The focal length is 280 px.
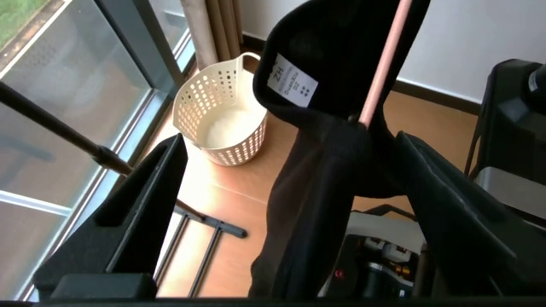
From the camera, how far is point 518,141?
1.352 ft

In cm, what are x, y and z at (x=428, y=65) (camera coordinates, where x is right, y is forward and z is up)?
(73.8, 127.2, 40.9)

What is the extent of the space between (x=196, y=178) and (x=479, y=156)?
1138 mm

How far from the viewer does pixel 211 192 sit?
1.295 meters

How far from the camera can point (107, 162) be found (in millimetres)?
516

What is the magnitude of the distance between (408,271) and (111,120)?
1396 millimetres

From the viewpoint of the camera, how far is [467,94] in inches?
52.21

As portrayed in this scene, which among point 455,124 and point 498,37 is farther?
point 455,124

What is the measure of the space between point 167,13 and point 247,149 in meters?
0.855

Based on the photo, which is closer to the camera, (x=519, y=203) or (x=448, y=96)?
(x=519, y=203)

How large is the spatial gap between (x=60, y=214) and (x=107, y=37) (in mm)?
782

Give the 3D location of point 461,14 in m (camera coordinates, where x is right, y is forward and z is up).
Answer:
(0.722, 1.024, 0.520)

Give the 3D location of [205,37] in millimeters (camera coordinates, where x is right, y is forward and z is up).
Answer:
(-286, 1210, 512)

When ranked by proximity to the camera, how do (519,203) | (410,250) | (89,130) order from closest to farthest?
(519,203), (410,250), (89,130)

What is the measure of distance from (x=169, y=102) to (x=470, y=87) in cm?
149.9

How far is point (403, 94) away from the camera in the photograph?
4.780ft

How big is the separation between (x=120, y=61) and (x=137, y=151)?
1.372ft

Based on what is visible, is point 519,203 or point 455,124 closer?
point 519,203

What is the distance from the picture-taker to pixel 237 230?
46.85 inches

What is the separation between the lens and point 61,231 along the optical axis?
1.194 meters

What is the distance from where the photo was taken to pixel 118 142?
1.339 m

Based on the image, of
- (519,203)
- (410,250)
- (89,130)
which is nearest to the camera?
(519,203)

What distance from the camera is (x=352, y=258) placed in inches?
37.78
